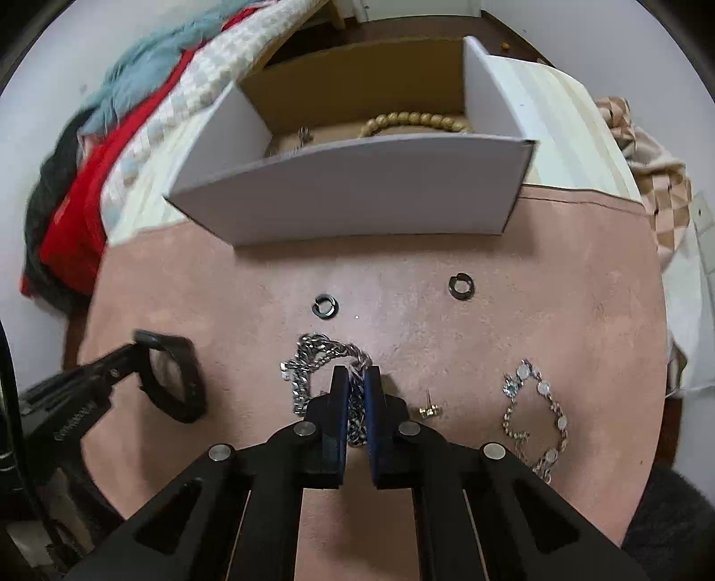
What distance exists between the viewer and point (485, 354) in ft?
0.402

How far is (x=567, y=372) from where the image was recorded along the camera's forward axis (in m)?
0.107

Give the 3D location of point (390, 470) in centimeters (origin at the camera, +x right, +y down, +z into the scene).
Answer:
(1.0, 4.6, 6.6)

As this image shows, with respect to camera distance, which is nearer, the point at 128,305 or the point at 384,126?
the point at 384,126

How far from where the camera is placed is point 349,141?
0.091 meters

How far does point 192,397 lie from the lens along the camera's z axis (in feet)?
0.477

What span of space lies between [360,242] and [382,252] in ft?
0.049

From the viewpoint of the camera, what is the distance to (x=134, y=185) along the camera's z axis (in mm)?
291

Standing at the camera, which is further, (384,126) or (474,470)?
(384,126)

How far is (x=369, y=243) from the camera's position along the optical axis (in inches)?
6.10

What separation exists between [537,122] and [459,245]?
145mm

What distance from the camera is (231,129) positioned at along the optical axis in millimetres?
164

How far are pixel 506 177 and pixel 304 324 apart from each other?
0.125 meters

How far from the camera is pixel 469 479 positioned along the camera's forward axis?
0.062 meters

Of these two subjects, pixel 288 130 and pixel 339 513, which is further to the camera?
pixel 288 130

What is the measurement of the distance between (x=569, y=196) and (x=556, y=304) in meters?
0.078

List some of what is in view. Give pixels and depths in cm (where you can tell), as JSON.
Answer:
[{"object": "small gold earring", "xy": [430, 409], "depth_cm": 12.2}, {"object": "pink cloth", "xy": [447, 349], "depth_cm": 12.8}, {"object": "silver chain", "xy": [313, 358]}, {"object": "thin disc bracelet", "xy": [536, 416]}, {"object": "beaded bracelet", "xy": [416, 119]}, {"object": "white box", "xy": [358, 188], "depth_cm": 11.7}]

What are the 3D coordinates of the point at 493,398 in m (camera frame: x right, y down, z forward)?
(0.066, 0.046, 0.116)
